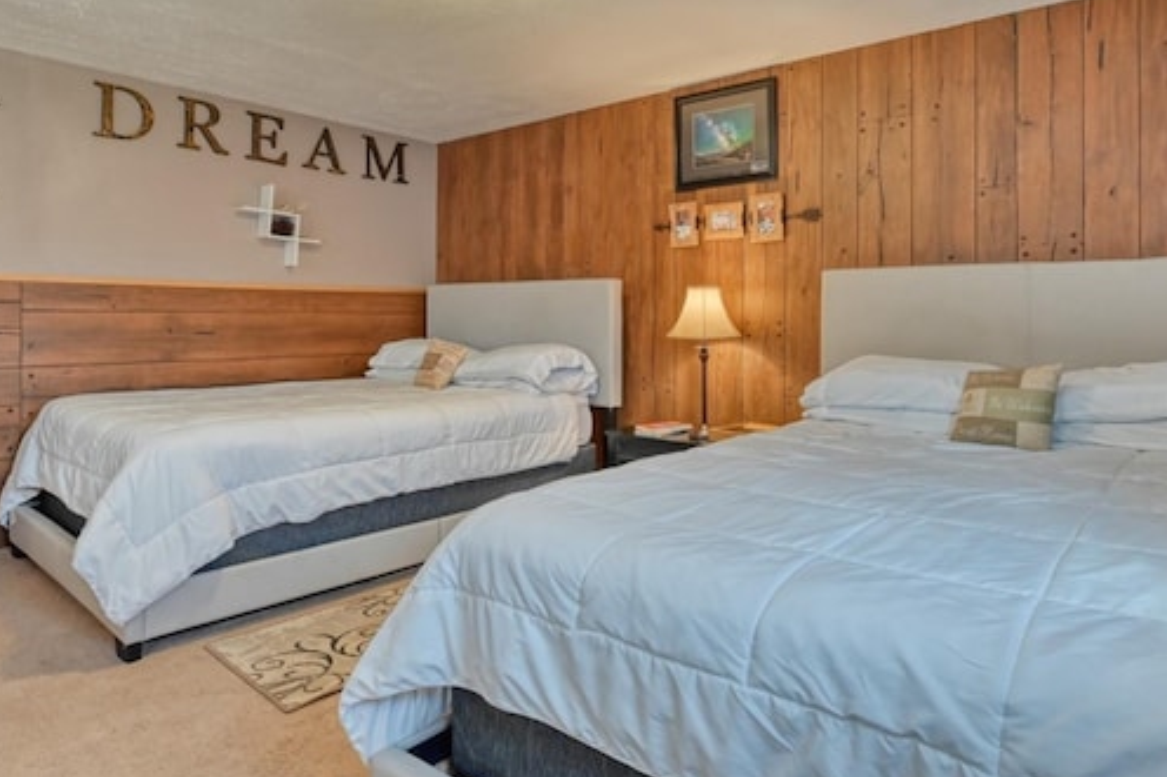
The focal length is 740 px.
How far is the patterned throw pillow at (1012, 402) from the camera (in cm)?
225.6
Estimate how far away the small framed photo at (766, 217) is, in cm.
356.1
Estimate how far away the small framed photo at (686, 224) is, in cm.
384.4
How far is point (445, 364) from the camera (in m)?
3.926
